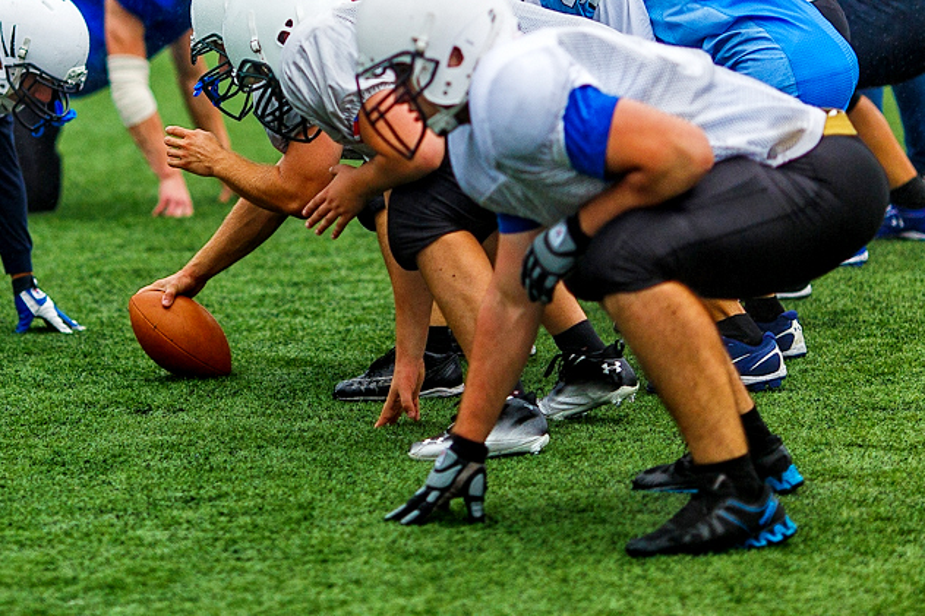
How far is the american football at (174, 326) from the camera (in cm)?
877.3
